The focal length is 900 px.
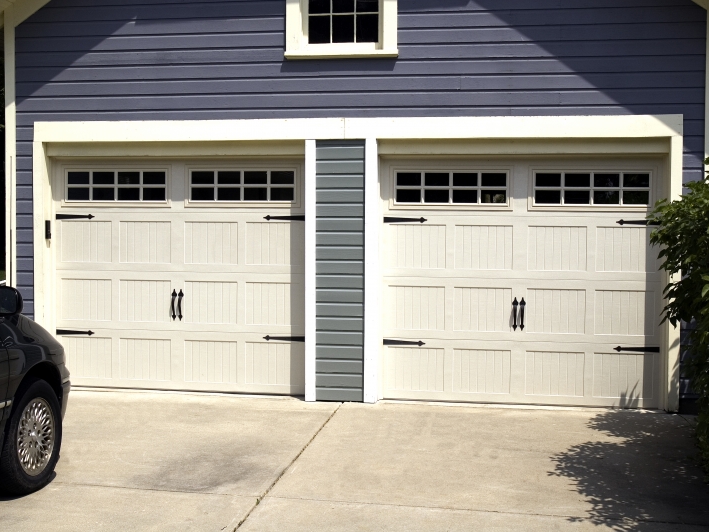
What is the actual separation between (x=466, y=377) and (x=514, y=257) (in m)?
1.23

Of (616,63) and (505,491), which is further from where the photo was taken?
(616,63)

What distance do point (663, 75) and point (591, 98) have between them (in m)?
0.65

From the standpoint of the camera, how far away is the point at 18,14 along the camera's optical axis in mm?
8912

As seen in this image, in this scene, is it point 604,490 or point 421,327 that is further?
point 421,327

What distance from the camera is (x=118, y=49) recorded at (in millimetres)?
8819

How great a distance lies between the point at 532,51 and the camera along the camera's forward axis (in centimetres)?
823

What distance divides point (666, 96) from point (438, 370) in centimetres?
325

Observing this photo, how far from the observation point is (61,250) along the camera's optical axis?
915cm

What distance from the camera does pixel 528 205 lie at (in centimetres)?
845

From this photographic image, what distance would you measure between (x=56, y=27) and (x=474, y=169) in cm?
433

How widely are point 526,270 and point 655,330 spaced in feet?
4.23

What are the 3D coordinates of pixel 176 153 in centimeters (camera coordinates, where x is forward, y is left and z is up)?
(884, 175, 110)

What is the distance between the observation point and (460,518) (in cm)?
523

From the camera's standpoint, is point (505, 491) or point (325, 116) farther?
point (325, 116)

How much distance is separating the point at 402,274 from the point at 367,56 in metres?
2.07

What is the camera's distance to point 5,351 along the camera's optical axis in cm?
529

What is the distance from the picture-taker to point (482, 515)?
5301 millimetres

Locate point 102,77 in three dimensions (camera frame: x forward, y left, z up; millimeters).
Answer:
(8858, 2475, 1851)

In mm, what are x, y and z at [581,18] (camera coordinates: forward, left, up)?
(8157, -2053, 2238)

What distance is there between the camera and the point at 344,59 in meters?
8.45
